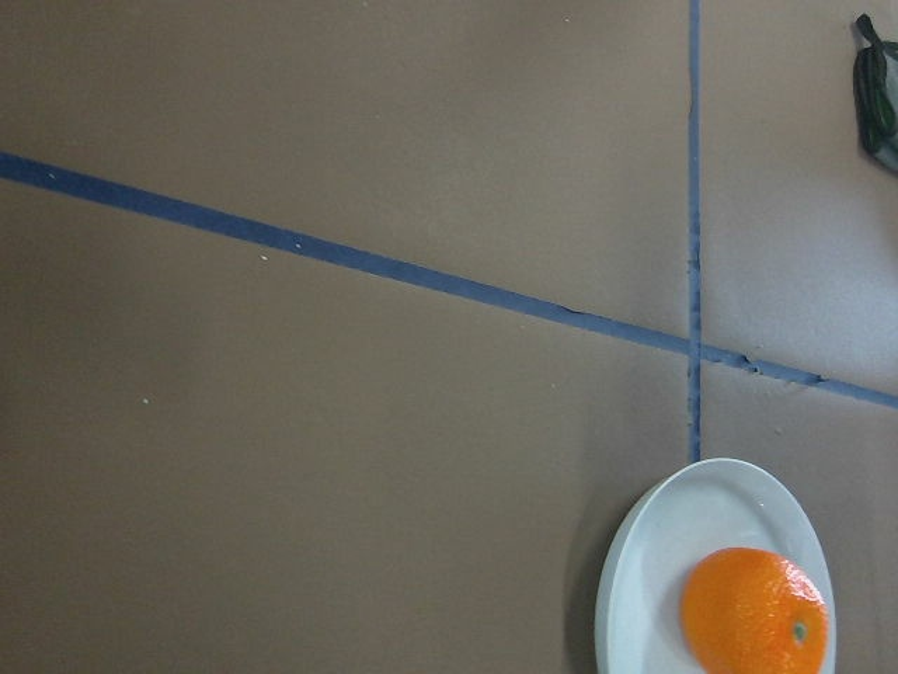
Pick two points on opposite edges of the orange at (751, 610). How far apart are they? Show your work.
Actual span ≈ 7.7 cm
Endpoints: (679, 610), (825, 610)
Apparent span = 825 - 679 = 146 px
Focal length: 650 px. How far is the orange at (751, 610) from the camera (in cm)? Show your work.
Depth = focal length · actual span / apparent span = 650 · 7.7 / 146 = 34.3 cm
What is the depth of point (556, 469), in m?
0.345
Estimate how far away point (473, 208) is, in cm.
34.4
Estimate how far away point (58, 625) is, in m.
0.230
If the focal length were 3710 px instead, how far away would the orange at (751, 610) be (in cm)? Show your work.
Depth = focal length · actual span / apparent span = 3710 · 7.7 / 146 = 195.7 cm
